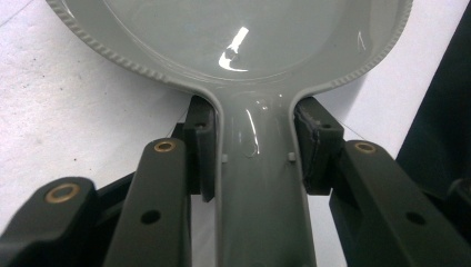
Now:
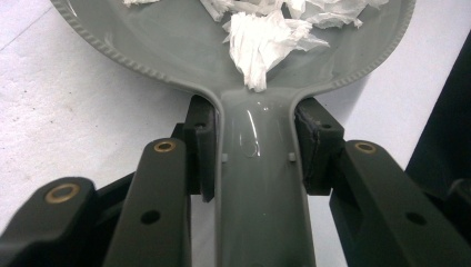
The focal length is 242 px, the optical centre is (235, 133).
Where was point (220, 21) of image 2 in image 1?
out of view
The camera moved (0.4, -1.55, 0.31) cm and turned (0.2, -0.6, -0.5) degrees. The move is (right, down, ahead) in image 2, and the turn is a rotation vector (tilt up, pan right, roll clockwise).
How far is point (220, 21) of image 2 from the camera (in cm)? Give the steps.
In image 1: out of view, so can't triangulate
Depth ~ 12.3 cm
